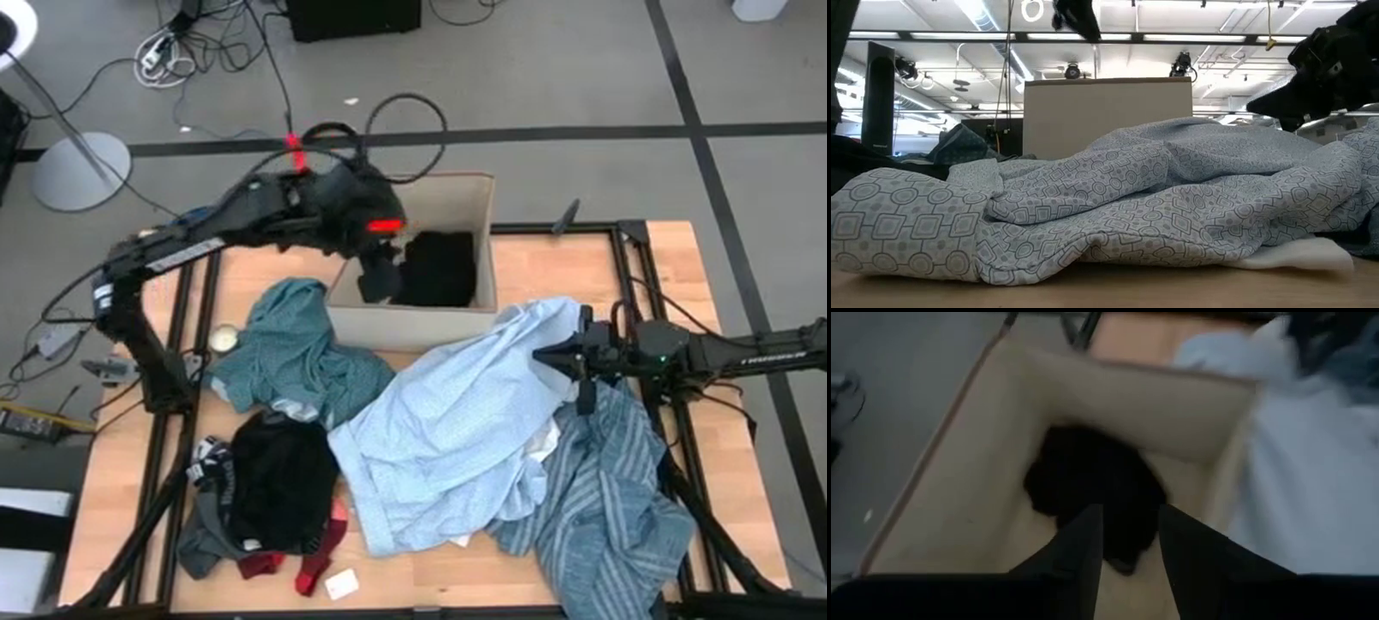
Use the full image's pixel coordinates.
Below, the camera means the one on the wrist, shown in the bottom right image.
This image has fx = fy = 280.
Along where the gripper points, the separation between its tips and the black garment @ (1091, 486) is 258 mm.
The lateral shift required before the jaws line up with the black garment @ (1091, 486) is 33 mm left.
